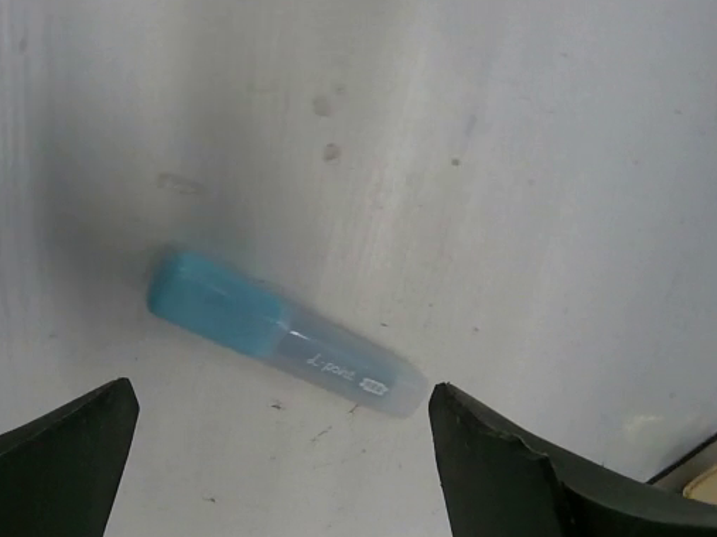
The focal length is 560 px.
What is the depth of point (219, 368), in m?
0.21
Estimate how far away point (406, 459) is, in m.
0.26
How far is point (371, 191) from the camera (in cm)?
19.4
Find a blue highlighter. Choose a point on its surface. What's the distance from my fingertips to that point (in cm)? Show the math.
Where the fingertips would meet: pixel (281, 388), depth ≈ 14.9 cm
Blue highlighter: pixel (198, 296), depth ≈ 17.4 cm
Ahead = object depth - fingertip depth = 17.4 - 14.9 = 2.5 cm
Right of the fingertips ≈ -2.7 cm
Down from the fingertips ≈ -2.6 cm
Total distance = √(ahead² + right² + down²) = √(2.5² + (-2.7)² + (-2.6)²) = 4.5 cm
